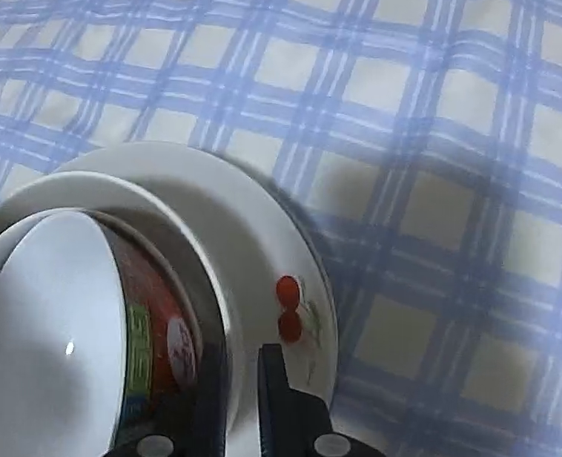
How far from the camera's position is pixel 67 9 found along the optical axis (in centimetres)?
30.2

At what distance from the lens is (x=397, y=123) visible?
0.21 m

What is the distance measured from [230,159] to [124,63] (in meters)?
0.11

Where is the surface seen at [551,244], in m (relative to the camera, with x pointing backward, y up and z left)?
(-0.180, -0.006, -0.123)

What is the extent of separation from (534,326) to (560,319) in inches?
0.53

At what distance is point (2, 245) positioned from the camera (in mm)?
144

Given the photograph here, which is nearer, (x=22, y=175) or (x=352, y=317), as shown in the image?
(x=352, y=317)

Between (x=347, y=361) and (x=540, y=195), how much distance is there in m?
0.12

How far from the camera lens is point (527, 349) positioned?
0.17 metres

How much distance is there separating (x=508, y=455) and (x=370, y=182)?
0.449ft

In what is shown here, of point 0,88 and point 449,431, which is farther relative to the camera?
point 0,88

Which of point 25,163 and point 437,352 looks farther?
point 25,163

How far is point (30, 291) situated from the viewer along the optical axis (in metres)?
0.14

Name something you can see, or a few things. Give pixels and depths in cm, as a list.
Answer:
- table (464, 46): 21.2 cm
- white plate (106, 199): 14.1 cm
- red patterned bowl (159, 334): 11.4 cm

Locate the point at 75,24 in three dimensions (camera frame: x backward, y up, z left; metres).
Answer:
(-0.292, 0.154, 0.149)

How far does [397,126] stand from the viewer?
0.21m

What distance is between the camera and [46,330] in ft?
0.45

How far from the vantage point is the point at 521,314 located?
0.18 metres
